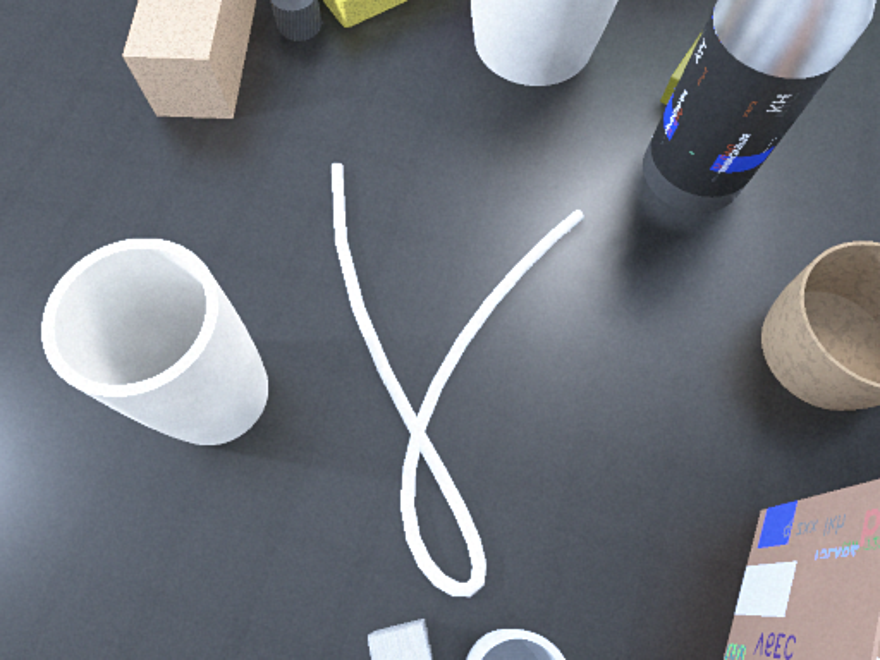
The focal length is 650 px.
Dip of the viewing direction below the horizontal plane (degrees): 68
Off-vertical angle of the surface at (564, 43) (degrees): 7
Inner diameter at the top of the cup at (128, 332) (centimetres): 5.1
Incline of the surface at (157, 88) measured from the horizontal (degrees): 90
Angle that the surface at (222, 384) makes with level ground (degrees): 89
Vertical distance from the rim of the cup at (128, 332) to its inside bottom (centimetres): 8.9
